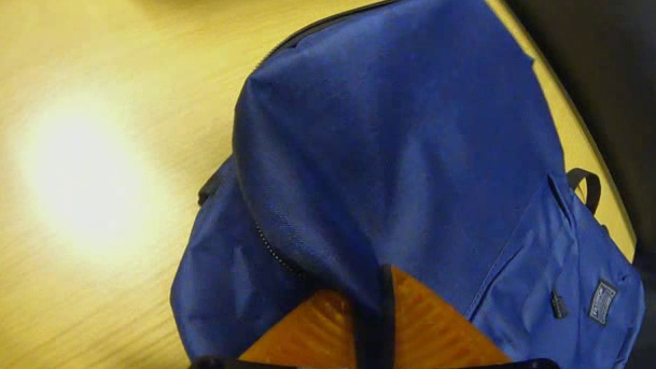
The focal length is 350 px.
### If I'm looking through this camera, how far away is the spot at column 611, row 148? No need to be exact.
Looks like 40 centimetres.

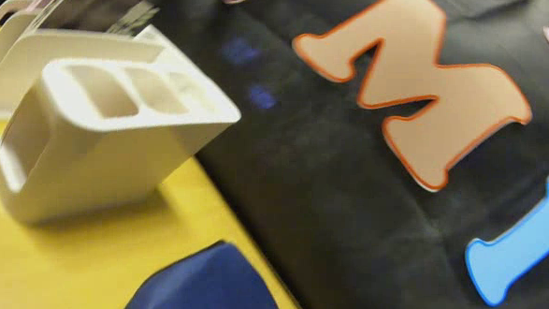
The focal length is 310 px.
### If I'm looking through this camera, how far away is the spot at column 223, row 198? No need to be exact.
Looks like 65 centimetres.

